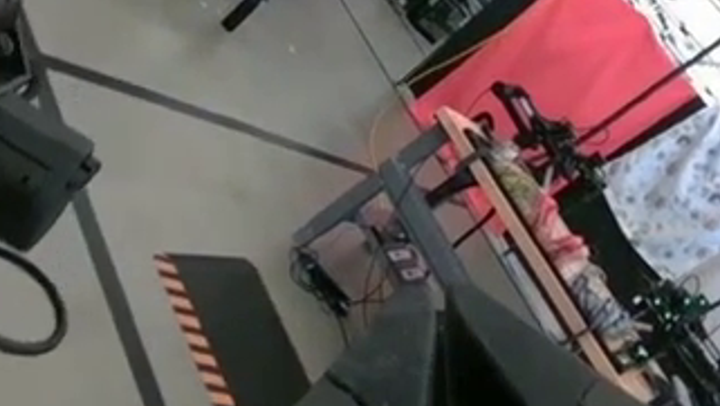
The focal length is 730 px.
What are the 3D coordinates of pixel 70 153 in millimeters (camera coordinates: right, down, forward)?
(-162, -28, 406)

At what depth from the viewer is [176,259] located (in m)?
2.30

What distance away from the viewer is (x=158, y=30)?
123.14 inches

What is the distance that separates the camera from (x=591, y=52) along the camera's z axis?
457.2 centimetres

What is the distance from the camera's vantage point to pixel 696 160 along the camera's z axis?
14.352 ft

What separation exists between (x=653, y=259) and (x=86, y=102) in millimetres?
3495

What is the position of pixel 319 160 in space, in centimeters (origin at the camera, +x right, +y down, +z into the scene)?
(-20.5, -21.5, 366.3)

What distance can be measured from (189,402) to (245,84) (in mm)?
1901

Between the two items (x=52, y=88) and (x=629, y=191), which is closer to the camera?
(x=52, y=88)

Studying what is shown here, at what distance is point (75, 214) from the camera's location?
81.31 inches

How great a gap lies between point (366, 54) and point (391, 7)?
32.58 inches

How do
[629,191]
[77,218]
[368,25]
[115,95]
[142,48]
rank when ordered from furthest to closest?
[368,25]
[629,191]
[142,48]
[115,95]
[77,218]

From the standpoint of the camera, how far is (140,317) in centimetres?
202.3

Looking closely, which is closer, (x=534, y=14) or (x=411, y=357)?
(x=411, y=357)

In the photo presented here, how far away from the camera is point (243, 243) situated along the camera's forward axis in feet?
8.70

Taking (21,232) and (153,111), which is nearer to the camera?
(21,232)

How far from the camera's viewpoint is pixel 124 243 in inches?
84.68

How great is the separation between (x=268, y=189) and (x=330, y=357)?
0.79 m

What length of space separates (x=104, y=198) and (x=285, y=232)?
2.976 feet

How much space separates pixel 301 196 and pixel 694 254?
8.320ft

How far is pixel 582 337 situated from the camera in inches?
91.83

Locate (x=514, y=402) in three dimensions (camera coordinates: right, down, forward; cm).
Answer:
(1.5, 2.0, 7.2)

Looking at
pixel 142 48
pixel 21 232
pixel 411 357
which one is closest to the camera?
pixel 411 357
